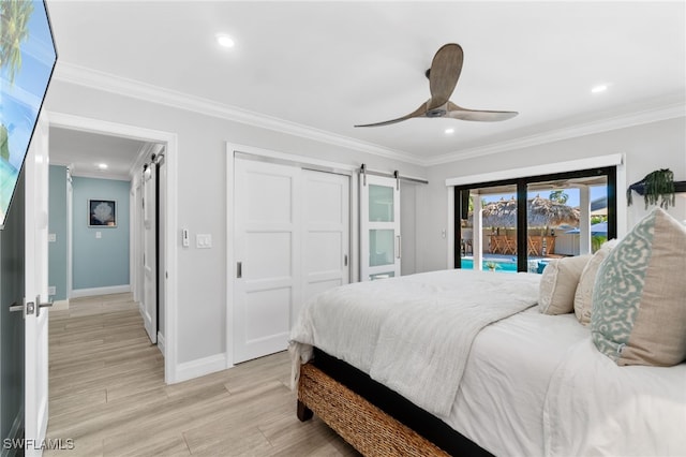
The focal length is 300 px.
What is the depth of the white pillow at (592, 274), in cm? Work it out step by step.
Opposite edges: (612, 239), (582, 324)
Actual size ≈ 40.3 cm
Size in the image = √((612 − 582)² + (324 − 239)²) = 90 px
Distance = focal length × actual size / size in the image = 300 × 40.3 / 90 = 134.3 cm
